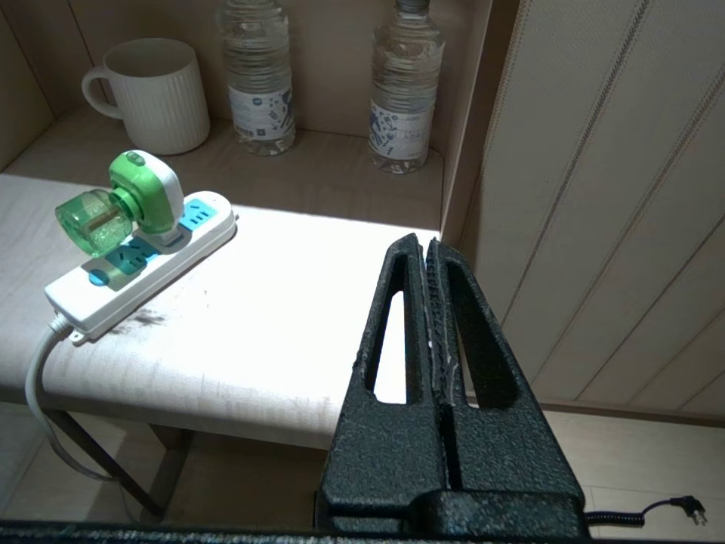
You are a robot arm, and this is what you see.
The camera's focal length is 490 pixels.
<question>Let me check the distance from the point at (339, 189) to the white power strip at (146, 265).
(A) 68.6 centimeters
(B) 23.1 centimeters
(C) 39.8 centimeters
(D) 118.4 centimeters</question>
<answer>B</answer>
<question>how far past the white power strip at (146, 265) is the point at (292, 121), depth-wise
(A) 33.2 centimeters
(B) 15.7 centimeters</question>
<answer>B</answer>
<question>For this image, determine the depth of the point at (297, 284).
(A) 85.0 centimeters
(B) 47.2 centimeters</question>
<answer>B</answer>
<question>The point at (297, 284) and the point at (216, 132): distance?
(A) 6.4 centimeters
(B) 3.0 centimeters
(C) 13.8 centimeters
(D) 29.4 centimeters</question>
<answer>D</answer>
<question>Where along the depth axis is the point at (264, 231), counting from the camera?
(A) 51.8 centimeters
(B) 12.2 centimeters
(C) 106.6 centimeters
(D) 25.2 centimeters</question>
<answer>A</answer>
